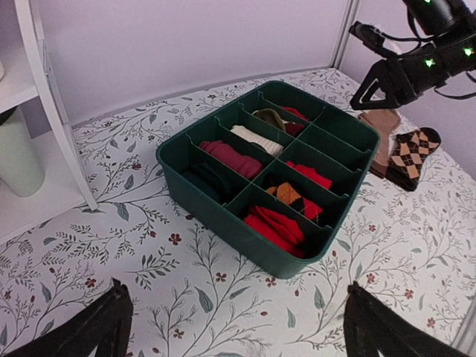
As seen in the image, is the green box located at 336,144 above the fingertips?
yes
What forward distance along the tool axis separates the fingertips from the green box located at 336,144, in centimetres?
31.8 centimeters
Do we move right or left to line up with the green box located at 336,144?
right
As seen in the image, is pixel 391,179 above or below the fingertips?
above
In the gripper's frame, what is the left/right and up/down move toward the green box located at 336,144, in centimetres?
16.6 centimeters to the right, 3.8 centimeters down
